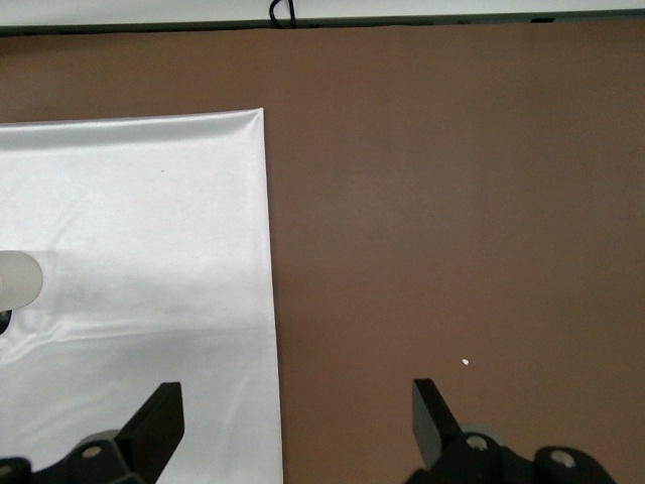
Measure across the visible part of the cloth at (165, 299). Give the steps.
Physical size ≈ 37.6 cm
Opposite edges: (29, 304), (272, 296)
Size in pixels = √((272 − 29)² + (304 − 296)²) = 243 px
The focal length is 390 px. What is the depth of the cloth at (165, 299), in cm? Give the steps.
Distance = focal length × physical size ÷ size in pixels = 390 × 37.6 ÷ 243 = 60.3 cm
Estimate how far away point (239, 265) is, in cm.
60.4
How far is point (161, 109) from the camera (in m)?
0.60
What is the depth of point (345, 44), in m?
0.60
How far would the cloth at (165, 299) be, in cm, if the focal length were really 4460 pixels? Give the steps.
Distance = focal length × physical size ÷ size in pixels = 4460 × 37.6 ÷ 243 = 690.1 cm
